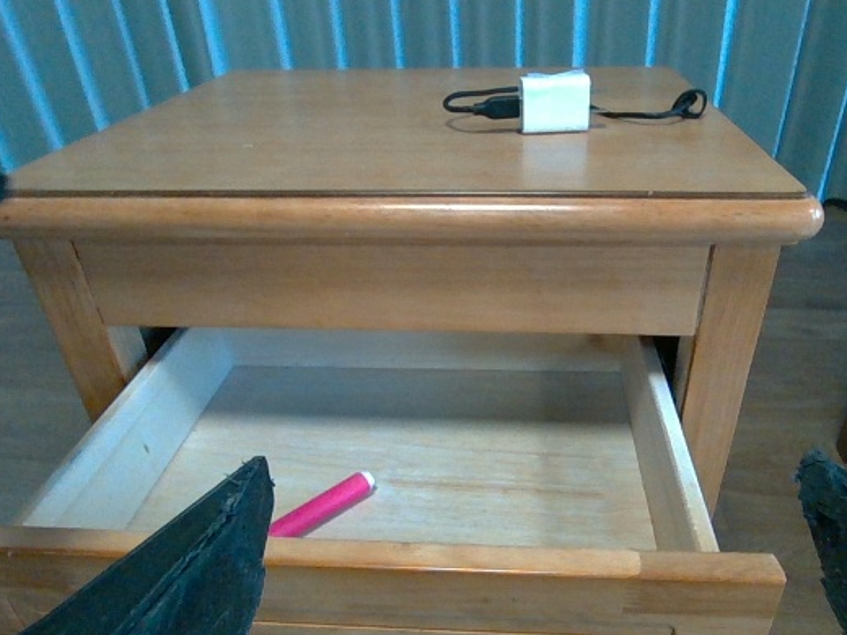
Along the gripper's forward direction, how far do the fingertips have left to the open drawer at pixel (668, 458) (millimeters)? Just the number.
210
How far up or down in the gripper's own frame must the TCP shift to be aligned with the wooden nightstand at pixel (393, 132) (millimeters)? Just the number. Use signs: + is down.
+41
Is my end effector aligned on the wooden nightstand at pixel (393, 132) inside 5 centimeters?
nope
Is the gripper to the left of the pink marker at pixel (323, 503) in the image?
nope
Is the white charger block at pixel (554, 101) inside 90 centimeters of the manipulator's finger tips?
yep
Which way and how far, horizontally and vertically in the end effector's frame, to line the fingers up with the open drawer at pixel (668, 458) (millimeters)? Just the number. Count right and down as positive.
(+103, +181)
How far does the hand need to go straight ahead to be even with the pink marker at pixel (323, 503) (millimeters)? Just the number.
230
